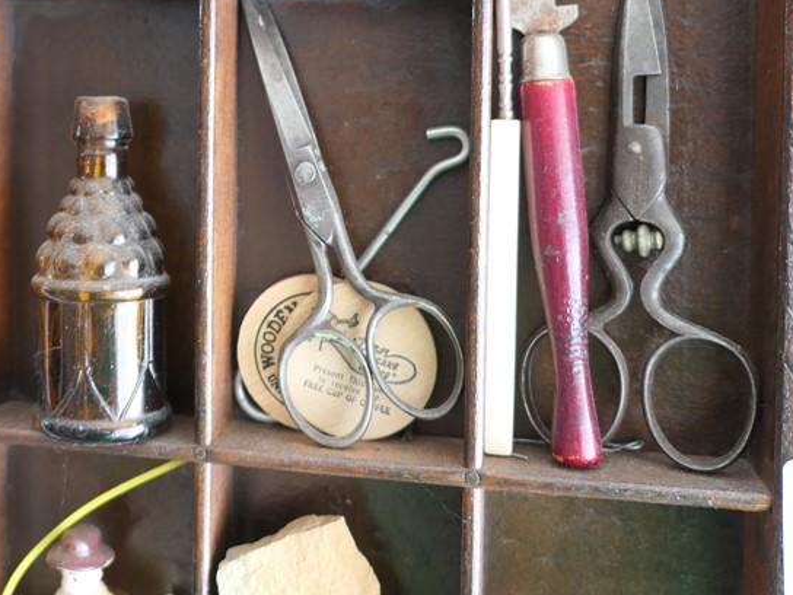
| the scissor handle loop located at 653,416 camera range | 278 millimeters. |
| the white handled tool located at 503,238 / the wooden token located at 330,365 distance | 53 millimeters. |
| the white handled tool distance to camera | 285 millimeters. |
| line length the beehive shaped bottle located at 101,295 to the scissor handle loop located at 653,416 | 127 millimeters. |
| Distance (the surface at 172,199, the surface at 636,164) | 114 millimeters. |
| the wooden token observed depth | 304 millimeters. |
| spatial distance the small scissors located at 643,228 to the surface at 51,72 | 152 millimeters. |
